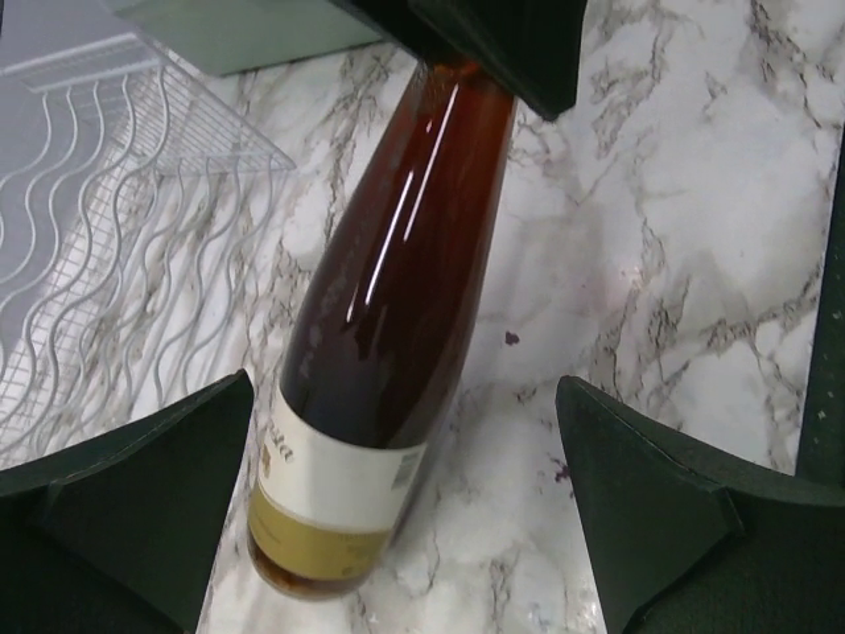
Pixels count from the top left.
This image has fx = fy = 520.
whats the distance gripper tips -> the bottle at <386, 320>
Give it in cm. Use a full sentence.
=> The straight-line distance between the gripper tips and the bottle at <386, 320> is 3.9 centimetres.
